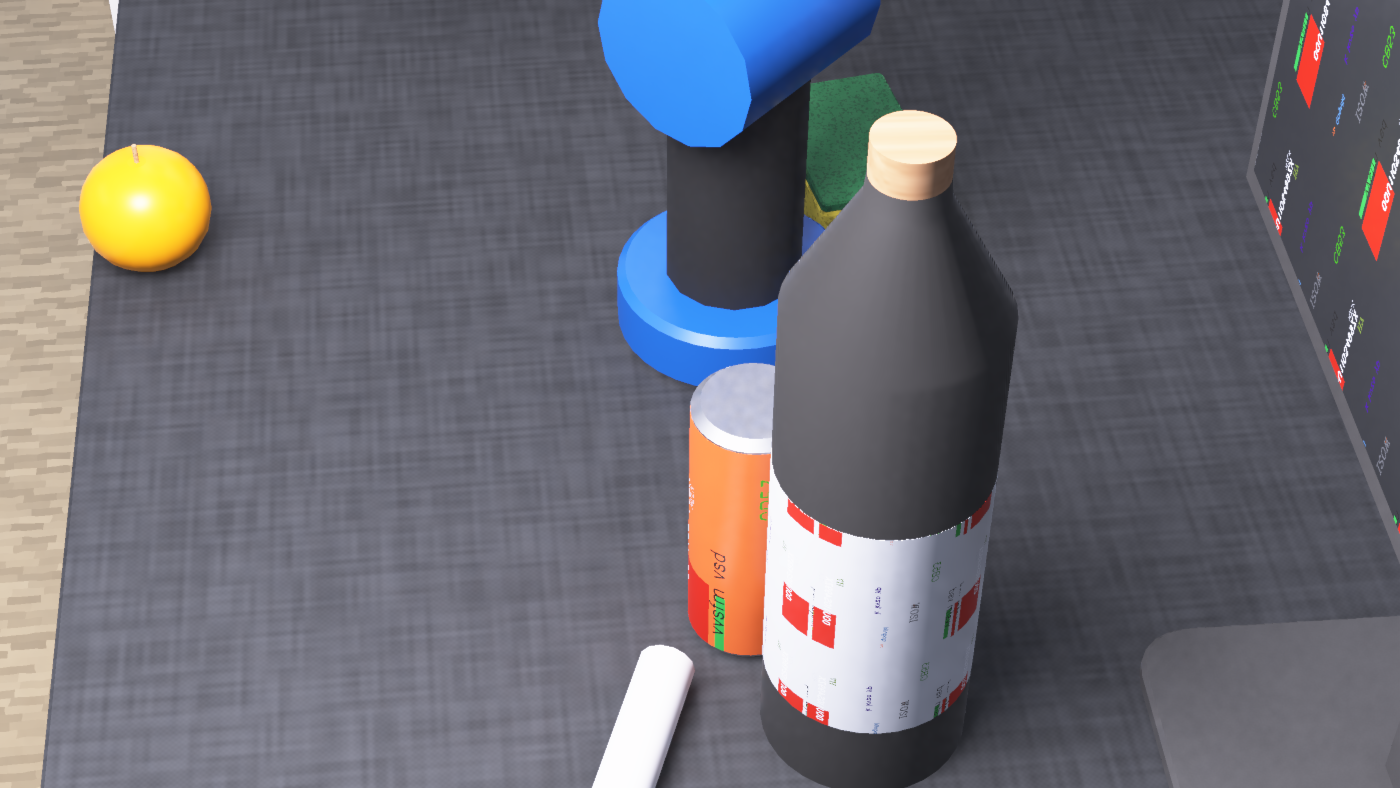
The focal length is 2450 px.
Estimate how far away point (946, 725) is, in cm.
101.4
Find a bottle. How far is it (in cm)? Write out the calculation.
Pixel: (883, 471)
Opposite edges: (772, 444), (999, 454)
Size in pixels = √((999 - 772)² + (454 - 444)²) = 227 px
Real size ≈ 8.5 cm
Distance from the camera = focal length × real size / size in pixels = 2450 × 8.5 / 227 = 91.7 cm
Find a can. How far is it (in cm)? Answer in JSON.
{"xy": [730, 506], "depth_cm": 100.7}
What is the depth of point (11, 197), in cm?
249.2
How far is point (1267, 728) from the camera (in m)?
1.037
